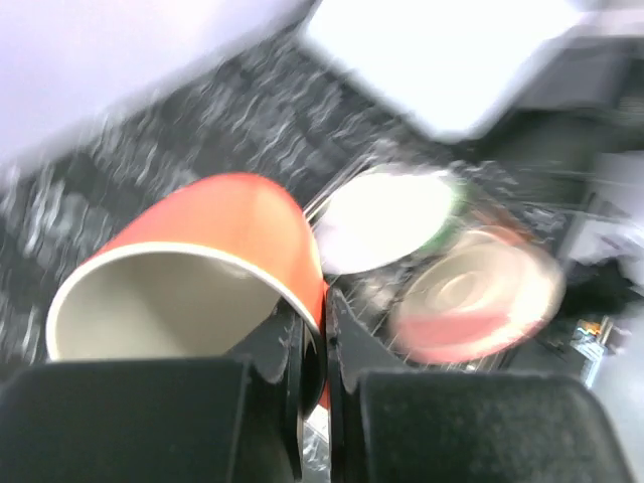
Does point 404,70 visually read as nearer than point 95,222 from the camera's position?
No

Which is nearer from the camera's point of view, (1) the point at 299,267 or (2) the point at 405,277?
(1) the point at 299,267

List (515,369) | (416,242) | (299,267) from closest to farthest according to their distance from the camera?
(299,267), (416,242), (515,369)

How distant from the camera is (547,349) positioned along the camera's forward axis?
642mm

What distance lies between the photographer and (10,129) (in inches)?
20.51

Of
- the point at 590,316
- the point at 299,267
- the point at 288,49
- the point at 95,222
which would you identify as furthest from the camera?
the point at 288,49

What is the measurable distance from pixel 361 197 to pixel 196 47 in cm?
44.5

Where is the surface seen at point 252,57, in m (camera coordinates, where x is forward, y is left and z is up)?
(0.795, 0.145, 0.382)

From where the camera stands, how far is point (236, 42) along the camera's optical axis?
31.09 inches

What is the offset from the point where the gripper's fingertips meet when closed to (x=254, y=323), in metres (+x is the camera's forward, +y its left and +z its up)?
(0.033, 0.030, -0.017)

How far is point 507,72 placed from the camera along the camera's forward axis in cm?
70.2

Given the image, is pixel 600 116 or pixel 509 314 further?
pixel 509 314

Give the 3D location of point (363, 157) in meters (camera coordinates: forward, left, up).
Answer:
(0.743, -0.076, 0.166)

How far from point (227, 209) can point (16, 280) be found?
1.811ft

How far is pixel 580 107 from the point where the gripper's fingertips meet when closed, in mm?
248

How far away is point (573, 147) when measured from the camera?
301mm

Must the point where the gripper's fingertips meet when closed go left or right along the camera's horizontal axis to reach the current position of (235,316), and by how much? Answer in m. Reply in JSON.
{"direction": "left", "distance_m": 0.039}

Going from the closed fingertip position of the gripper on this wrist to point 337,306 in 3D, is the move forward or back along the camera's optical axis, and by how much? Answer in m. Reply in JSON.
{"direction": "back", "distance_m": 0.029}

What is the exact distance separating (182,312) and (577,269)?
2.280 feet

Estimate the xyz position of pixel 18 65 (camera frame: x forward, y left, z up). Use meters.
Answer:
(0.477, 0.374, 0.220)

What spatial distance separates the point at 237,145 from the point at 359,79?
0.291 metres

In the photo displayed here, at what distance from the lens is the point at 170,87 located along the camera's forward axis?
71.5cm

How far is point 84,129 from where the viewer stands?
62.1 cm

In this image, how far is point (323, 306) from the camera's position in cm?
12.6

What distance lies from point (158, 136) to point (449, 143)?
538mm

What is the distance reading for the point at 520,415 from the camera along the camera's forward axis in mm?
31

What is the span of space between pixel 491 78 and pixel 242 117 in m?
0.464
